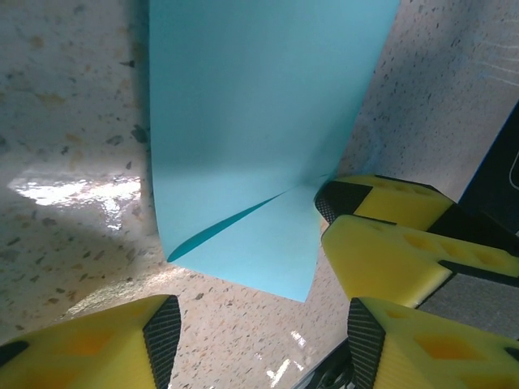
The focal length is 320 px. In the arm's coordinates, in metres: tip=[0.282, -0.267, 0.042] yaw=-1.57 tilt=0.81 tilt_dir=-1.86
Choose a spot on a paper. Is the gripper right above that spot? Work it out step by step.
Paper: at (260, 81)
Where the gripper would land: (200, 252)
Offset right in the picture ≈ 0.029 m
Offset up in the picture ≈ 0.053 m
Picture right, in the arm's axes = (cos(yaw), sin(yaw)) = (cos(-1.57), sin(-1.57)) = (0.001, -1.000)
Picture up, in the arm's axes = (-sin(yaw), cos(yaw)) = (1.000, 0.001)
Move = offset right × picture right + offset up × picture up = 0.029 × (0.001, -1.000) + 0.053 × (1.000, 0.001) = (0.053, -0.029) m
New position = tip + move = (0.282, -0.267) + (0.053, -0.029) = (0.335, -0.296) m
Length of the move = √(0.053² + (-0.029)²) = 0.060 m
Lined up (within 0.02 m)? 0.060 ≥ 0.02, so no
